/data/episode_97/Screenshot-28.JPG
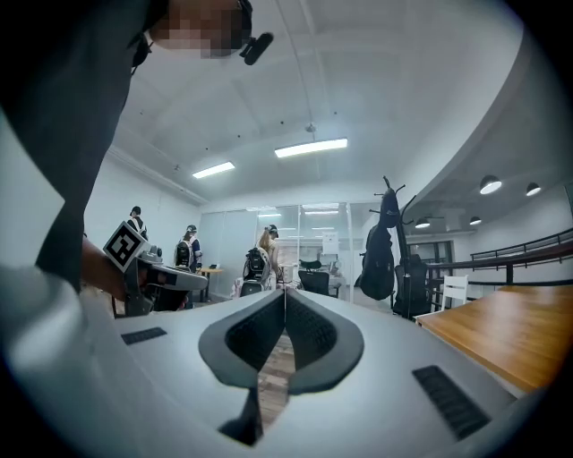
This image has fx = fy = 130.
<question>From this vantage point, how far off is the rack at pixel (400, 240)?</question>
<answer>0.80 m</answer>
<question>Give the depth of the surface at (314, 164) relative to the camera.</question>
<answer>3.08 m</answer>
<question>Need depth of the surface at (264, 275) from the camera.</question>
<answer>1.52 m</answer>
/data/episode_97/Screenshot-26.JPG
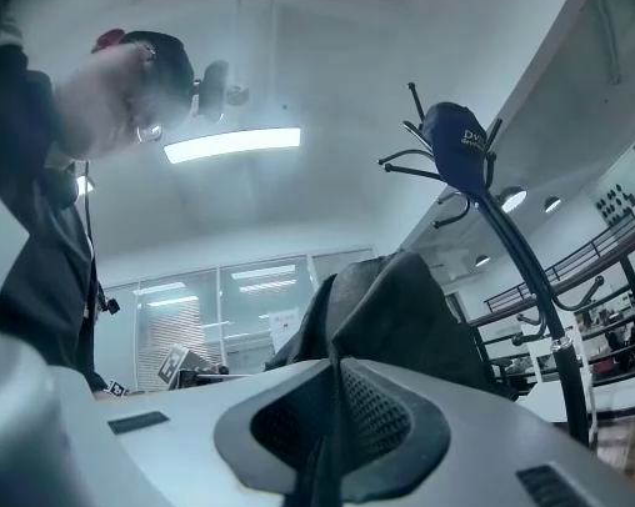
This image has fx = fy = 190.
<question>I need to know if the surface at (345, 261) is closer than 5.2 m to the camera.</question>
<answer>yep</answer>
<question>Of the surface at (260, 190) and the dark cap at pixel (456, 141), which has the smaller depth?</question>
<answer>the dark cap at pixel (456, 141)</answer>
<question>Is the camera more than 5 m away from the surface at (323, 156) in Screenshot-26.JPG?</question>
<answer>nope</answer>
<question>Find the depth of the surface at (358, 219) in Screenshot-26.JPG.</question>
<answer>2.85 m</answer>
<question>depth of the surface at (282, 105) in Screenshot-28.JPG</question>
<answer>2.03 m</answer>
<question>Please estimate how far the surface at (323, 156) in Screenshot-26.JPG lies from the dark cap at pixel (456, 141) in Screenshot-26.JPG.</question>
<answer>2.38 m</answer>
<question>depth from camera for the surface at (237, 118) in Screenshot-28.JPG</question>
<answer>2.27 m</answer>
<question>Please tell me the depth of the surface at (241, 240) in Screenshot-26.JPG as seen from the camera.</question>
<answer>2.36 m</answer>
